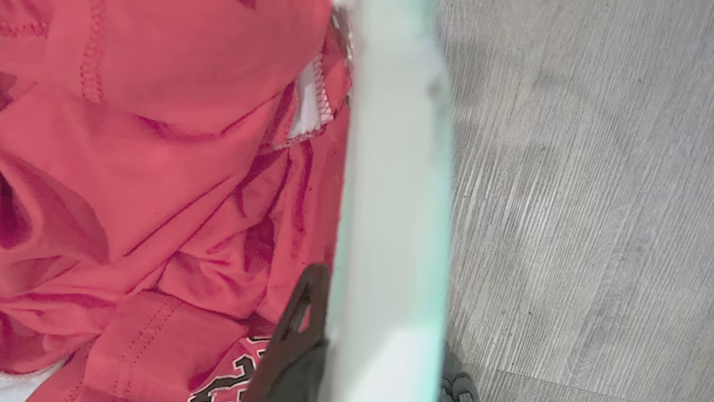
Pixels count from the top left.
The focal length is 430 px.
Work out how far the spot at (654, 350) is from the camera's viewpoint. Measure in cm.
Roughly 44.8 centimeters from the viewpoint.
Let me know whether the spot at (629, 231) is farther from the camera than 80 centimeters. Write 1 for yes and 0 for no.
0
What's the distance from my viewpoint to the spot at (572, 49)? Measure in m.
Roughly 0.413 meters from the viewpoint.
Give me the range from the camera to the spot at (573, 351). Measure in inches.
Maybe 17.7 inches.
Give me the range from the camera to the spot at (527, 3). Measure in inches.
About 16.0 inches from the camera.
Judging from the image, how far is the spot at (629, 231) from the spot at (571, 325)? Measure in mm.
My estimate is 111 millimeters.
